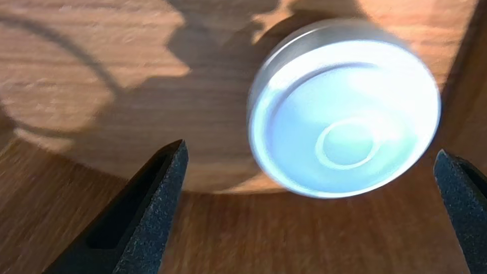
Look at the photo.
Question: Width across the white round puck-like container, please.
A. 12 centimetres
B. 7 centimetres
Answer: B.

